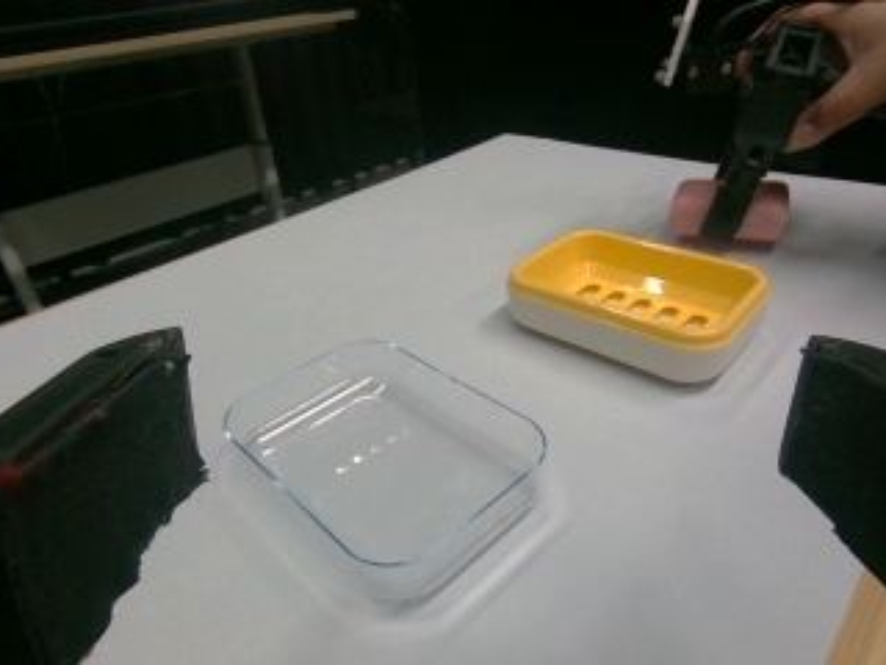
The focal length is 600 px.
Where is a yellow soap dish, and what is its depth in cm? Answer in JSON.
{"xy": [699, 300], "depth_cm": 36.1}
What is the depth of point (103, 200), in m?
1.668
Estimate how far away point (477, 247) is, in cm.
48.5
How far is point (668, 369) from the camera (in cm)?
30.3
